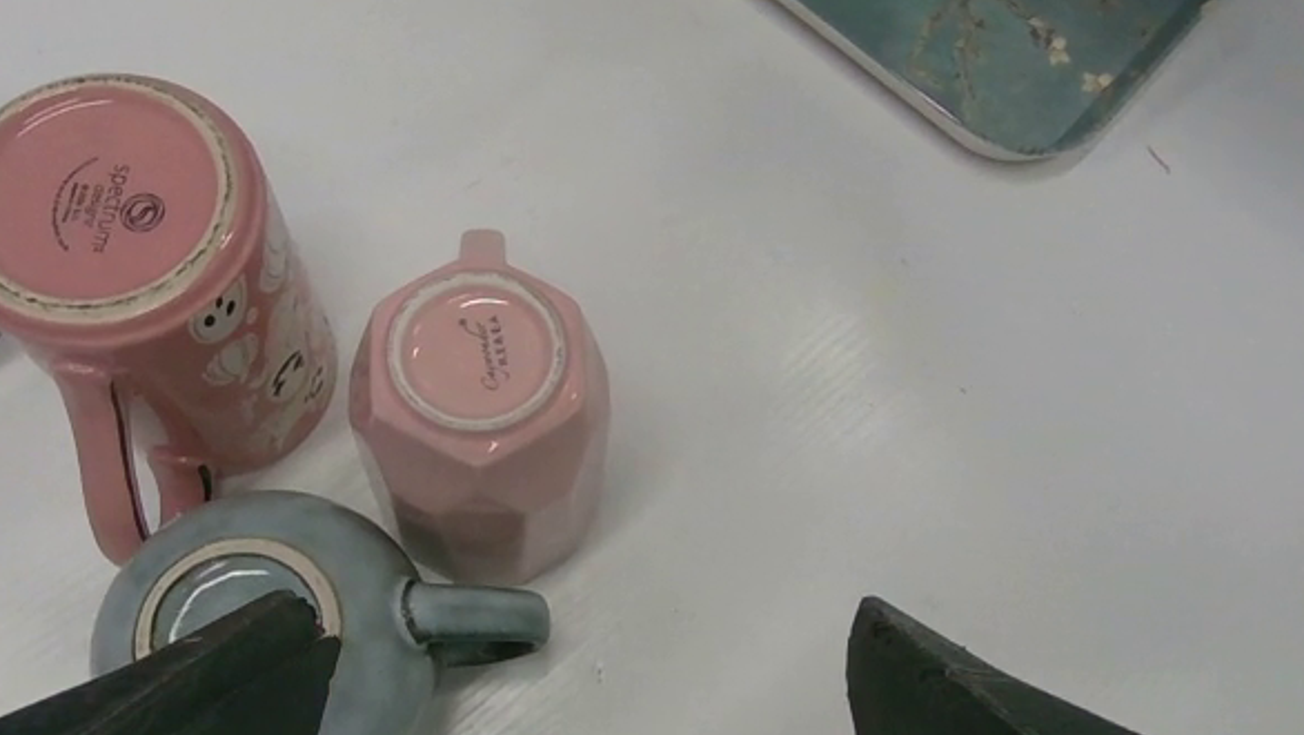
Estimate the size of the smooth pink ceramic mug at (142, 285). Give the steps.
Actual size ≈ 13.2 cm
Edges: (36, 90), (243, 469)
Apparent size = √((243 − 36)² + (469 − 90)²) = 432 px
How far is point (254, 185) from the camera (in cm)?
26.4
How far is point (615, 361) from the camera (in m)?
0.382
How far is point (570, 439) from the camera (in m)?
0.268
